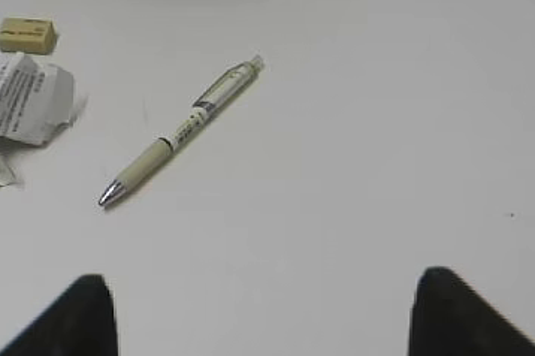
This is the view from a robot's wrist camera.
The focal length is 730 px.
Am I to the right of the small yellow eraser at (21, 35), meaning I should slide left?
yes
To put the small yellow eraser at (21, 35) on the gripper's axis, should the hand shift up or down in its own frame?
down
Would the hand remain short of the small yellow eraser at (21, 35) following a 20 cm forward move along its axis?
yes
